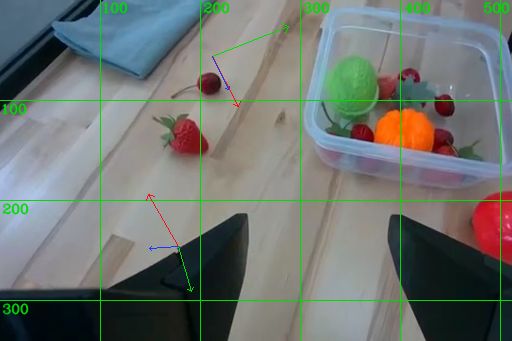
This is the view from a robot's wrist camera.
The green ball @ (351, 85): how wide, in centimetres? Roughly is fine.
My estimate is 6 centimeters.
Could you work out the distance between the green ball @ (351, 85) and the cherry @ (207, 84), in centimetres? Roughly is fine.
Around 15 centimeters, point to point.
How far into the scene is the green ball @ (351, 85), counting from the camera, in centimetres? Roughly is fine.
Close to 28 centimeters.
